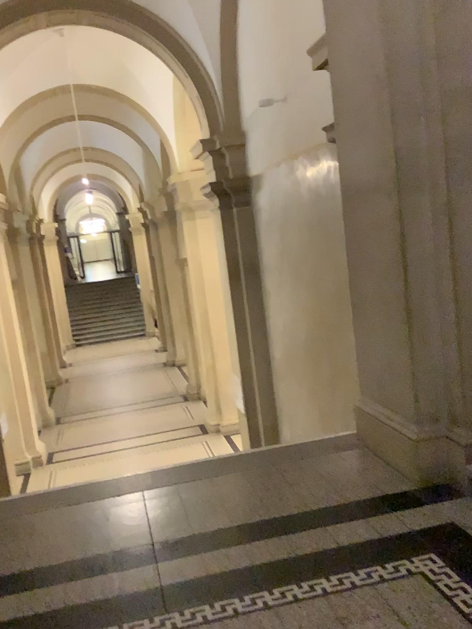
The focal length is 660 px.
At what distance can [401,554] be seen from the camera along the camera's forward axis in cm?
277

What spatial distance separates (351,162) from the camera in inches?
142

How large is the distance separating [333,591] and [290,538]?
50 centimetres

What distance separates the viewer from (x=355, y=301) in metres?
3.91

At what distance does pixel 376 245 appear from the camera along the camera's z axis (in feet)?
11.8

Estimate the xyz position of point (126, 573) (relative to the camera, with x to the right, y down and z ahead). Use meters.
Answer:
(-0.49, 1.15, 2.88)

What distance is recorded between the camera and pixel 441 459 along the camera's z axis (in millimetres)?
3299

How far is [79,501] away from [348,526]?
156 cm

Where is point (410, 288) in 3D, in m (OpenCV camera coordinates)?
(0.89, -0.13, 3.38)

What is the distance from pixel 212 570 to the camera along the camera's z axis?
111 inches

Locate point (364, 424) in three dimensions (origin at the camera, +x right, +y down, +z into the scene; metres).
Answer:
(0.79, 0.68, 4.05)

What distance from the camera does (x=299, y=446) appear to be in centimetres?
429

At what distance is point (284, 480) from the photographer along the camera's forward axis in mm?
3717

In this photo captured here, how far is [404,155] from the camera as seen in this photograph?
3298 millimetres

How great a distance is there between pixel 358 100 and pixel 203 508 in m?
2.28
